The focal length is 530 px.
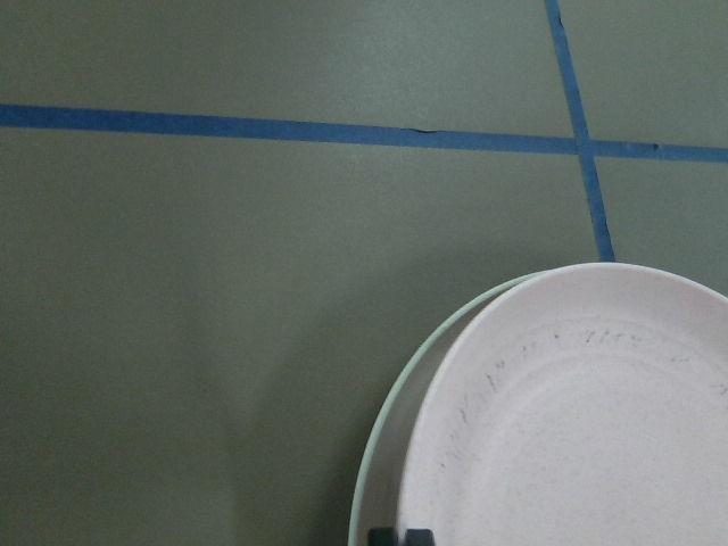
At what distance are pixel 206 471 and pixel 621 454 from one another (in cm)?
17.1

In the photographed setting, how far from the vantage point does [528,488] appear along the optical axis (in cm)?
21.1

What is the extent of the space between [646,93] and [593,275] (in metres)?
0.17

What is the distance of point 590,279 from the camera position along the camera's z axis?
21.8 cm

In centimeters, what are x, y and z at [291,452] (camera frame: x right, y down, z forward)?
(-2.9, 7.1, 21.2)

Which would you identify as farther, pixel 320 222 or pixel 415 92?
pixel 415 92

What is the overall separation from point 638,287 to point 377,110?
0.14 meters

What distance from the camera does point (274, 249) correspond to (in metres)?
0.23

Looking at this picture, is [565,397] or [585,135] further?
[585,135]

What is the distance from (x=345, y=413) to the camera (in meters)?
0.22

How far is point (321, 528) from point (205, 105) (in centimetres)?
18.7

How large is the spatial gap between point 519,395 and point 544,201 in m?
0.11

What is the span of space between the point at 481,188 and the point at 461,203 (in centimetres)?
1.5

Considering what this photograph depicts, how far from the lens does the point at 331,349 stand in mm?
227

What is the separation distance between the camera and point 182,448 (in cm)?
20.2

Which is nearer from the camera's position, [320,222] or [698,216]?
[320,222]

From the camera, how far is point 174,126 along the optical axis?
0.756 feet

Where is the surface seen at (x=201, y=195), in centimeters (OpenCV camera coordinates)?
(-7.0, -3.5, 22.8)

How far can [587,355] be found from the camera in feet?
0.75

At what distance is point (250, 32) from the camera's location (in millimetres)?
254

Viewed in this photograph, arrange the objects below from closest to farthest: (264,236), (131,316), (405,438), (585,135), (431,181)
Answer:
1. (405,438)
2. (131,316)
3. (264,236)
4. (431,181)
5. (585,135)

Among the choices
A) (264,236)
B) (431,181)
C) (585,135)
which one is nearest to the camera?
(264,236)

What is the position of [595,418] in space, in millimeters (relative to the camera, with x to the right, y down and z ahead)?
(98, 61, 226)
